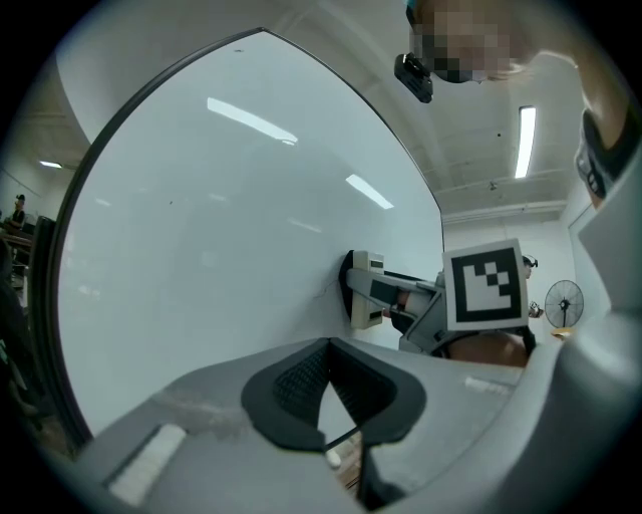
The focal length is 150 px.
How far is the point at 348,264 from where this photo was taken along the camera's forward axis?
0.789 feet

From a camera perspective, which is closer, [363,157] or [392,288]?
[392,288]

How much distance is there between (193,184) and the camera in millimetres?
123

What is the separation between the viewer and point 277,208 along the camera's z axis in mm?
182

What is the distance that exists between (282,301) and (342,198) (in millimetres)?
196

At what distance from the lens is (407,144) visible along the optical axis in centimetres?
223.0

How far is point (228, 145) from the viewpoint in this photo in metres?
0.14

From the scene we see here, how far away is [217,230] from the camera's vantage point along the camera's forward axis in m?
0.14

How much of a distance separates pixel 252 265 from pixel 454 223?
4.22m

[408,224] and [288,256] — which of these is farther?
[408,224]

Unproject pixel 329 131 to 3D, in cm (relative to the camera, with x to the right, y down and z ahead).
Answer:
(1.3, -25.4, 25.2)

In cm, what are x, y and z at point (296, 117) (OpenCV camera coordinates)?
(-4.6, -24.2, 20.5)

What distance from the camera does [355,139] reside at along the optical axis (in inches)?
11.97

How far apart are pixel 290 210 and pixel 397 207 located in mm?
339

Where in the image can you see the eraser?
(361,313)

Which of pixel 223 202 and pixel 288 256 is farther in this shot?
pixel 288 256

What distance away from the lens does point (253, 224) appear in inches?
6.42

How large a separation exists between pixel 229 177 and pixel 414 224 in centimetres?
54.6
